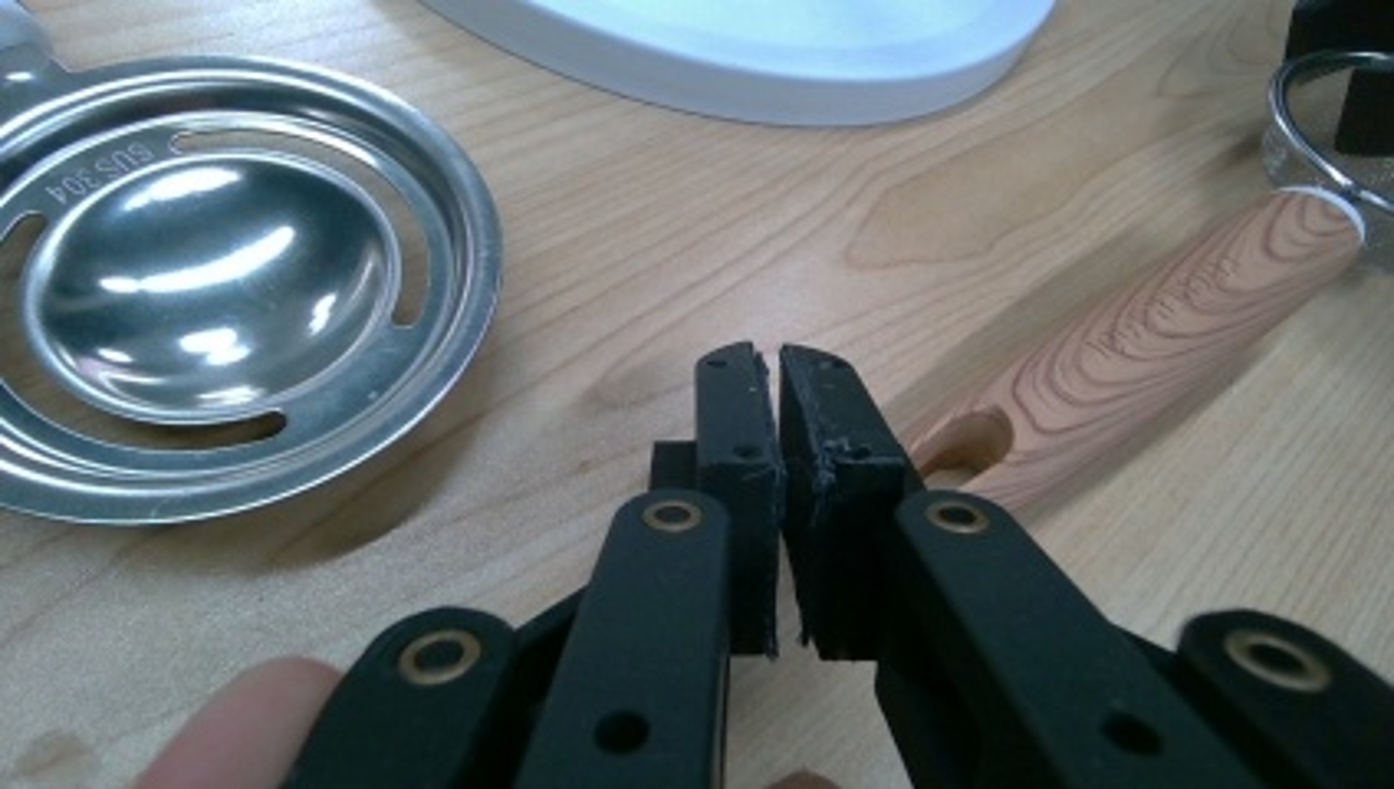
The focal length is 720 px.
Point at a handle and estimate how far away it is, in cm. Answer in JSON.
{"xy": [1168, 330], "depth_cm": 11.5}
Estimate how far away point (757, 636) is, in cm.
7.6
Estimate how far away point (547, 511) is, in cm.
10.1
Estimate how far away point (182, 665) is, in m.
0.082
